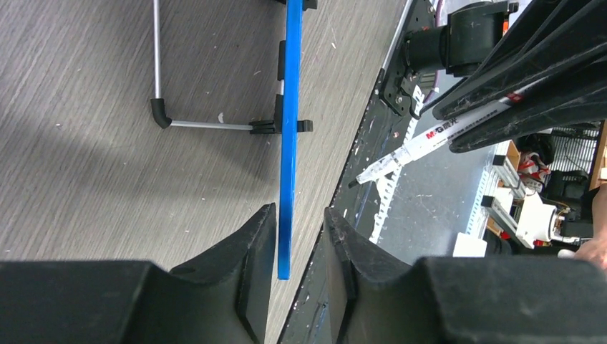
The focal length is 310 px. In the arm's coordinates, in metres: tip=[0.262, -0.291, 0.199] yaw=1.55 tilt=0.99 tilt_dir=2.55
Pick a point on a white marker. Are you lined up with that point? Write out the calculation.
White marker: pixel (426, 142)
Where the gripper would land, going straight down: (177, 178)
Error right in the picture ≈ 0.046 m
Error up in the picture ≈ 0.033 m
Picture right, in the arm's axes = (cos(yaw), sin(yaw)) = (cos(1.55), sin(1.55)) = (0.021, 1.000)
Picture up, in the arm's axes = (-sin(yaw), cos(yaw)) = (-1.000, 0.021)
Move = error right · picture right + error up · picture up = 0.046 · (0.021, 1.000) + 0.033 · (-1.000, 0.021) = (-0.032, 0.047) m
Target = tip + move = (0.262, -0.291) + (-0.032, 0.047) = (0.230, -0.244) m
Distance to move = √((-0.032)² + 0.047²) = 0.057 m
Lined up (within 0.02 m)? 0.057 ≥ 0.02, so no
